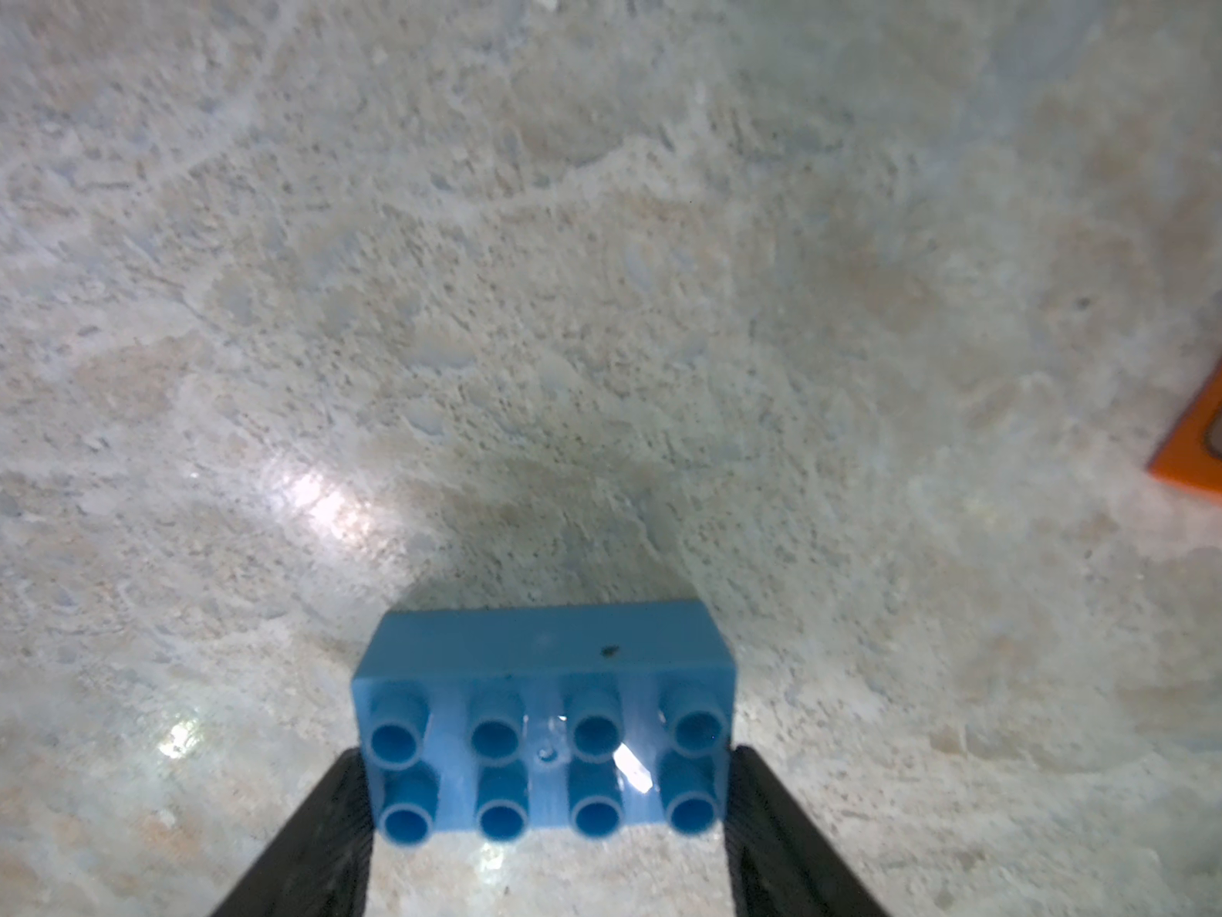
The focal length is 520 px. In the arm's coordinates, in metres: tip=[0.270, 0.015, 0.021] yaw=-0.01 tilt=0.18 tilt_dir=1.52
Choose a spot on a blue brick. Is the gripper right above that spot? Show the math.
Blue brick: pixel (542, 664)
Spot straight below the gripper: (549, 767)
Gap right in the image ≈ 0.000 m
Gap up in the image ≈ 0.023 m
Image right, in the arm's axes = (cos(yaw), sin(yaw)) = (cos(-0.01), sin(-0.01)) = (1.000, -0.010)
Image up, in the arm's axes = (-sin(yaw), cos(yaw)) = (0.010, 1.000)
Move = gap right × image right + gap up × image up = 0.000 × (1.000, -0.010) + 0.023 × (0.010, 1.000) = (0.000, 0.023) m
Goal = tip + move = (0.270, 0.015) + (0.000, 0.023) = (0.270, 0.038) m
Distance to move = √(0.000² + 0.023²) = 0.023 m
Lined up (within 0.02 m)? 0.023 ≥ 0.02, so no
